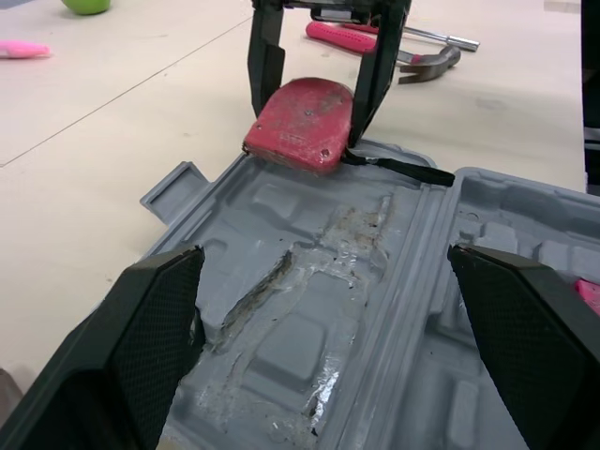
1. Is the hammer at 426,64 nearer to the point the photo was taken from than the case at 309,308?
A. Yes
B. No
B
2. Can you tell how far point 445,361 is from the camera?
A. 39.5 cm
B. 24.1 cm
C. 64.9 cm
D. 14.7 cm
D
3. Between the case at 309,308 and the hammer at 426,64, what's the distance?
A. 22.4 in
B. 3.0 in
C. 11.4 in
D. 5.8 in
C
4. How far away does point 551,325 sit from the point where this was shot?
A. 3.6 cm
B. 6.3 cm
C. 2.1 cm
B
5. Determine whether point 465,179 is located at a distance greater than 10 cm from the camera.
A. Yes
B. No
A
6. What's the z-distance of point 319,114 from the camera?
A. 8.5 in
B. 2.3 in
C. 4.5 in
A
